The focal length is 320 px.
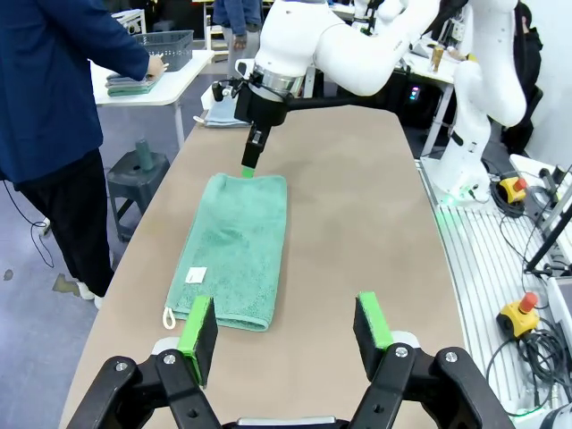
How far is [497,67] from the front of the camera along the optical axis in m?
0.593

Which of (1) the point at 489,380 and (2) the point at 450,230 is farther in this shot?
(2) the point at 450,230

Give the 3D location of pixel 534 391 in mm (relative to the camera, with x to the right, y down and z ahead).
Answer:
(529, 359, 466)

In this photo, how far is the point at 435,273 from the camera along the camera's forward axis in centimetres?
55.0

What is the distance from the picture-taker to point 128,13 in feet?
8.771

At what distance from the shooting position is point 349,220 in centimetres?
63.1

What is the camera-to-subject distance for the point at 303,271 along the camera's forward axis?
1.774 ft

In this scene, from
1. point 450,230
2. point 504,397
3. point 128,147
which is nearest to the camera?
point 504,397

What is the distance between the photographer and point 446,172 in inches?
35.68

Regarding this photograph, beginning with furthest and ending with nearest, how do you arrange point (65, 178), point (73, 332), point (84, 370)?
point (73, 332)
point (65, 178)
point (84, 370)

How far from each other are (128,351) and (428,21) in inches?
27.35

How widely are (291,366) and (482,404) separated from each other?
0.387 metres

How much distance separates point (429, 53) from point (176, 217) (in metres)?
2.261

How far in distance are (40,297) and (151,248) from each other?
1.375 meters

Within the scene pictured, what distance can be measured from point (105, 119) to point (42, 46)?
2468mm

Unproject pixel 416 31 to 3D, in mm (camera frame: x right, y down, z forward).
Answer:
(206, -297, 420)

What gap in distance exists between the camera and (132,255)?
0.535 metres

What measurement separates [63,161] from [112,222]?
47.19 inches

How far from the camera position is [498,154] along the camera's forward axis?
8.236 feet

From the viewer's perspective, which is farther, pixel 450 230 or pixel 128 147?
pixel 128 147

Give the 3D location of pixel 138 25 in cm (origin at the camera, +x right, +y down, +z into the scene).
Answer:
(-173.7, -233.5, 311.3)

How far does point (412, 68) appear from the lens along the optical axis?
1719 mm
